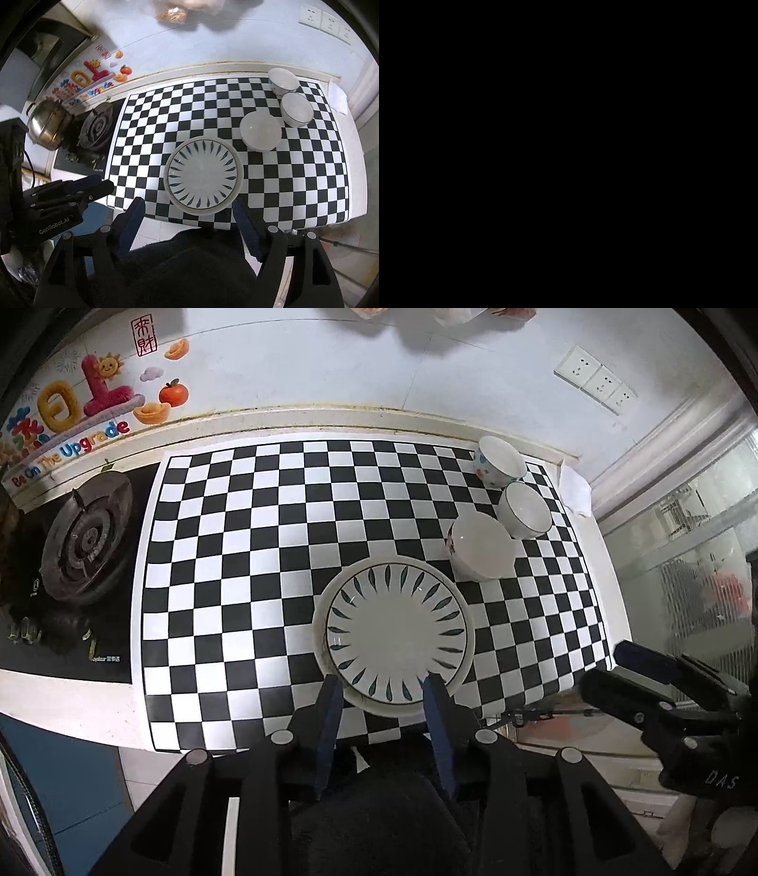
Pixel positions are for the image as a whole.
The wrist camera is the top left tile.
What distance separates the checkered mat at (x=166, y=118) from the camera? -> Approximately 50.4 cm.
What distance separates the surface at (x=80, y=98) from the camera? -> Approximately 70.0 cm.
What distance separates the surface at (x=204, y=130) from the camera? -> Approximately 44.4 cm.
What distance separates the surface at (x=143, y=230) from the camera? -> Approximately 120.0 cm.
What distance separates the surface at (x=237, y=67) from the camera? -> Approximately 46.3 cm.
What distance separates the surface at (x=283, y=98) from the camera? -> Approximately 33.2 cm.
